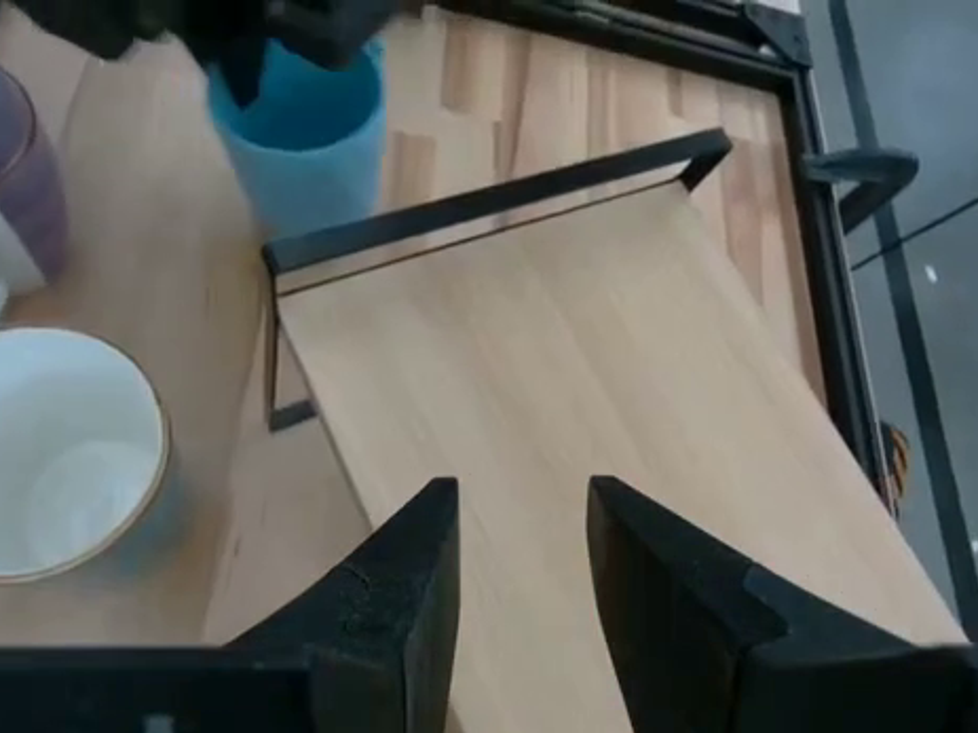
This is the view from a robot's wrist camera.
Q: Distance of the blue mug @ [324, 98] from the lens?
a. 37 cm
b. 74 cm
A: a
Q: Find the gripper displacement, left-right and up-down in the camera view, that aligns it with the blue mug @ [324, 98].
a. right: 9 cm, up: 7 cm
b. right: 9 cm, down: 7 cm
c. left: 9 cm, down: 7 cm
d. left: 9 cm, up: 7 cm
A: d
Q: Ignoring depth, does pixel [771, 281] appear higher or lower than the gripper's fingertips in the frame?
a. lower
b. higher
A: b
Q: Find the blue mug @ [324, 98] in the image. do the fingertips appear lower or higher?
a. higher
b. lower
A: b
